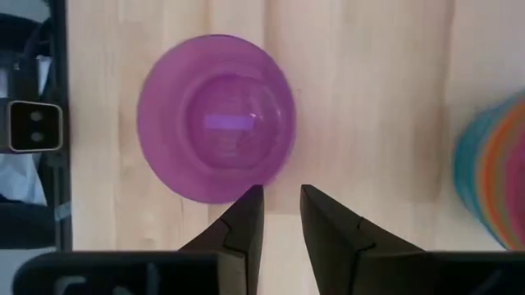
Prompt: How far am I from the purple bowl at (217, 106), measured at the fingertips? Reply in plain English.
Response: About 13.8 centimeters from the purple bowl at (217, 106).

